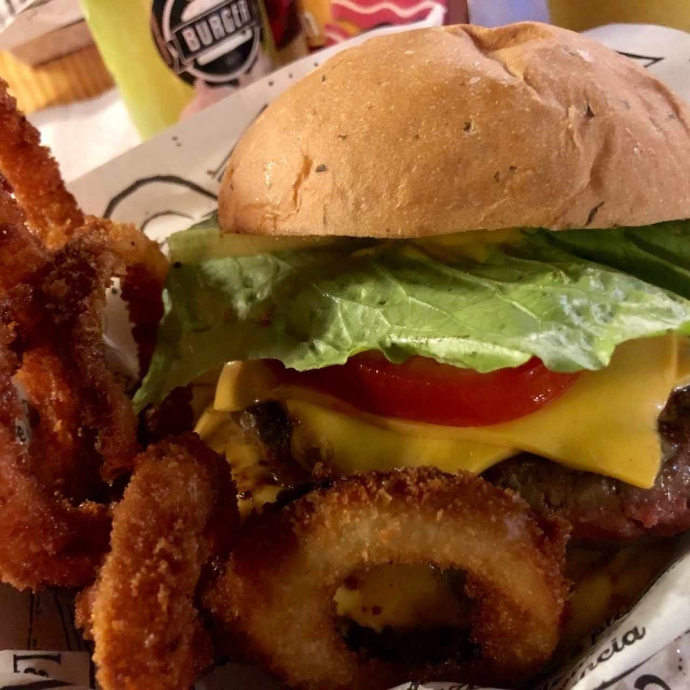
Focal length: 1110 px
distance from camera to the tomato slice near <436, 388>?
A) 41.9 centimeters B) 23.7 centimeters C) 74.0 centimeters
B
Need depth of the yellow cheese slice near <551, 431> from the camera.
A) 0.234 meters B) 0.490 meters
A
